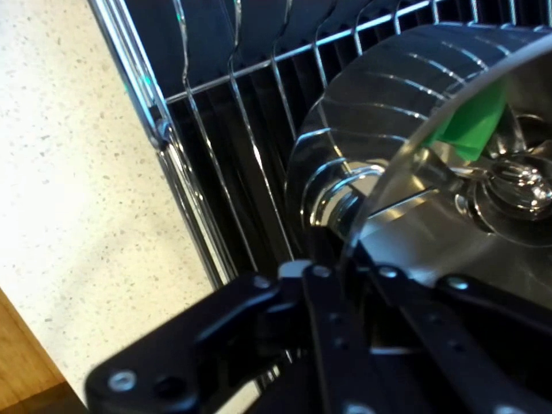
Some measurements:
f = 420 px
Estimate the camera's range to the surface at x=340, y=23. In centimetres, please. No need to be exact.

Close to 25cm.

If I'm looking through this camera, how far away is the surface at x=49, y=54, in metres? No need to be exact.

Depth: 0.29m.

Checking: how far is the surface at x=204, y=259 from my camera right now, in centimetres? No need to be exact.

Its depth is about 20cm.

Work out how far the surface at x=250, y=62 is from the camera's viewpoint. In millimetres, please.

Looks like 246mm.

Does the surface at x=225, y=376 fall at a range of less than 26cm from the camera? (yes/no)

Yes

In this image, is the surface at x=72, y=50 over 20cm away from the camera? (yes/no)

Yes

